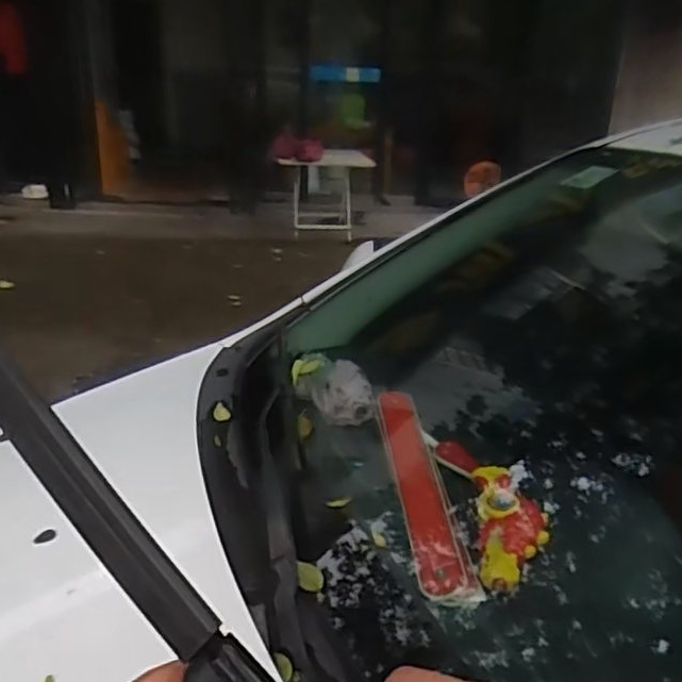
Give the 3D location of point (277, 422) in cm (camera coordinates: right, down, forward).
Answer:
(-9.4, 12.1, 98.8)

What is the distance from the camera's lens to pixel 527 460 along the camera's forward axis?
8.613 feet

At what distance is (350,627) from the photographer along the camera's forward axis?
0.695 metres

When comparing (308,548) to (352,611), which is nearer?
(352,611)

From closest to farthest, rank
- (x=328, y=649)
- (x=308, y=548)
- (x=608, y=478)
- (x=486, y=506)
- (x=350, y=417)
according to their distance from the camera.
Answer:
(x=328, y=649) < (x=486, y=506) < (x=308, y=548) < (x=350, y=417) < (x=608, y=478)

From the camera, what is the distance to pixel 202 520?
2.725 ft

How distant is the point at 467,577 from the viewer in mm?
725

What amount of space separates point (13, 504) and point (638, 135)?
1250mm

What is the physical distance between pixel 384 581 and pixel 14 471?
1.831 feet

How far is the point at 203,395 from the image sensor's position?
118.2cm

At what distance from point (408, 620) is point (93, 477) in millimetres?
528

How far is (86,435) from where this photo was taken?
3.347ft

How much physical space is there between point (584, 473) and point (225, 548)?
211.2cm

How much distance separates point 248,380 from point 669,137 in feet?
2.901

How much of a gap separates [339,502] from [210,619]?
0.628 meters

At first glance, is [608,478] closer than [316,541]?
No

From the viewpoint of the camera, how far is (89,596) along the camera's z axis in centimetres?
74.6

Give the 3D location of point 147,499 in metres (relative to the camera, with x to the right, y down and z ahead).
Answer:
(-0.251, 0.205, 0.868)

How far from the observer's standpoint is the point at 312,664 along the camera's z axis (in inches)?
26.37

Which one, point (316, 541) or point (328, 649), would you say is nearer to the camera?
point (328, 649)

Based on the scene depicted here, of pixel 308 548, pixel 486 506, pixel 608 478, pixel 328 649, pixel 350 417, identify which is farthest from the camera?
pixel 608 478

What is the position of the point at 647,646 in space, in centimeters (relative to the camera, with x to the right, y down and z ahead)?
(112.5, 112.1, 246.6)

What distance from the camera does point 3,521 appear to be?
85.3 cm
